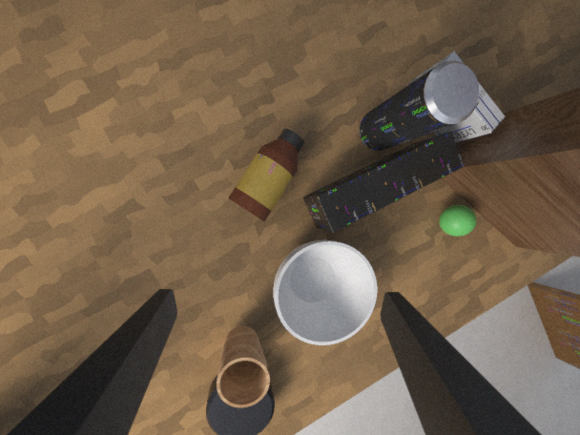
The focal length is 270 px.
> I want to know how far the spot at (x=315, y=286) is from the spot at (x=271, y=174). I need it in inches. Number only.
6.5
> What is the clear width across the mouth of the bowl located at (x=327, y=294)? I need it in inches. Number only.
4.5
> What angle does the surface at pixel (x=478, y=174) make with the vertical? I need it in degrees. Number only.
0
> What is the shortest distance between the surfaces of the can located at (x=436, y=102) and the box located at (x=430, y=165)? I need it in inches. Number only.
0.4
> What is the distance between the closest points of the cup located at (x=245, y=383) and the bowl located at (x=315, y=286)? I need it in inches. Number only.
1.5
